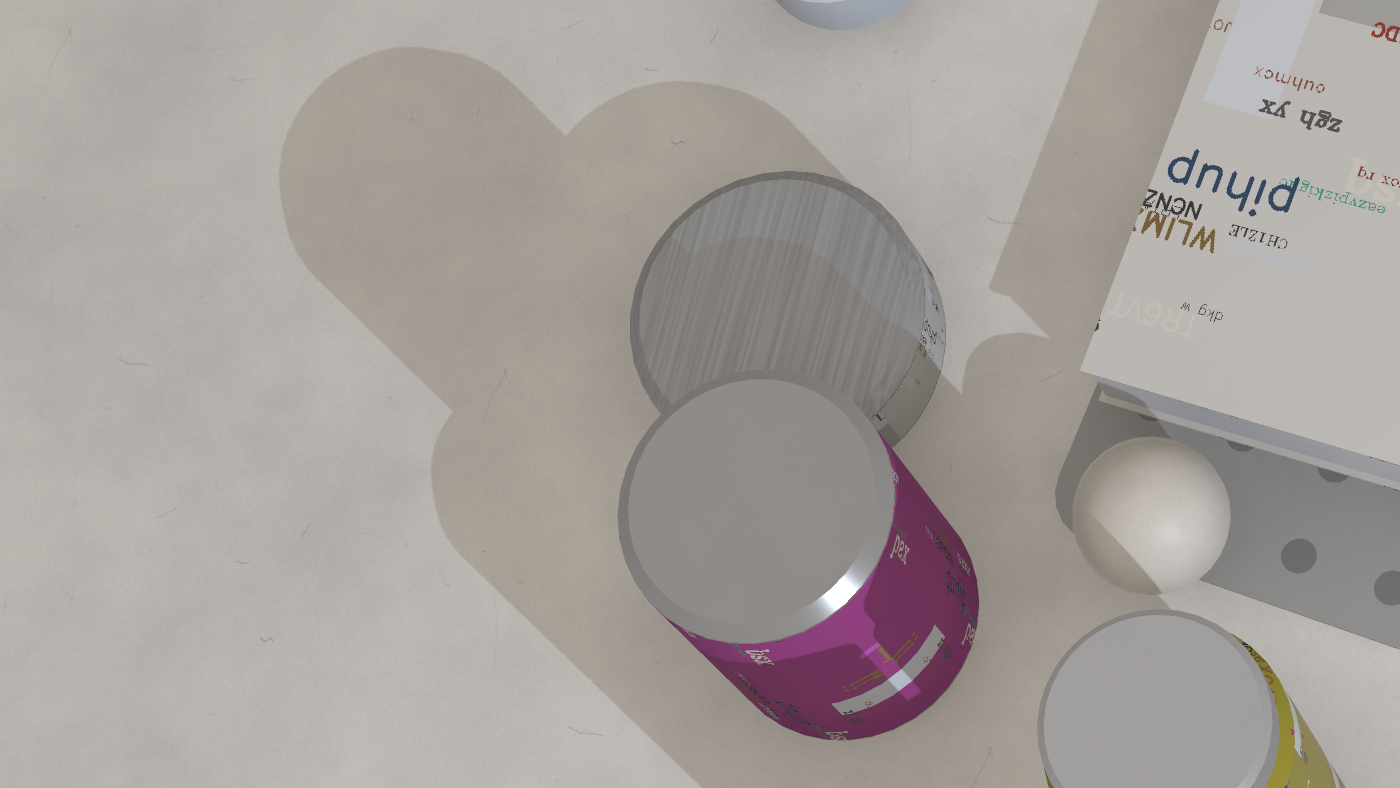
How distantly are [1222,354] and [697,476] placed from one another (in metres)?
0.16

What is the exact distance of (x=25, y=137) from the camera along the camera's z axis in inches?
58.10

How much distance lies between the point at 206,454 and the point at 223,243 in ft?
0.21

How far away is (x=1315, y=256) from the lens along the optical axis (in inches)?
52.07

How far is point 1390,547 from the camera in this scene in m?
1.32

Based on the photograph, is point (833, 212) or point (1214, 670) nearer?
point (1214, 670)

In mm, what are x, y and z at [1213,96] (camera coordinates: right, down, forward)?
(142, -82, 1345)

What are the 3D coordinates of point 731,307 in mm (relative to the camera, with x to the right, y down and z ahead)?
(9, -24, 1357)

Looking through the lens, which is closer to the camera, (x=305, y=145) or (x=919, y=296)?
(x=919, y=296)

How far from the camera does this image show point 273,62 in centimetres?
146.1

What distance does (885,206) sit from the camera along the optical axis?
1.39m

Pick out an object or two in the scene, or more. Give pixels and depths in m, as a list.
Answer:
- can (798, 554): 1.248 m

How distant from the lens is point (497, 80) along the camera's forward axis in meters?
1.44

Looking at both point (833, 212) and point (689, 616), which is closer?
point (689, 616)

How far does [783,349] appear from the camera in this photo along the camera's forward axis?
1349mm

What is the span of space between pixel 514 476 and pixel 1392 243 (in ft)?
0.86

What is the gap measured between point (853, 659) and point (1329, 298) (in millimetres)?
166

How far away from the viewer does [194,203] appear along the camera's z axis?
1453 millimetres
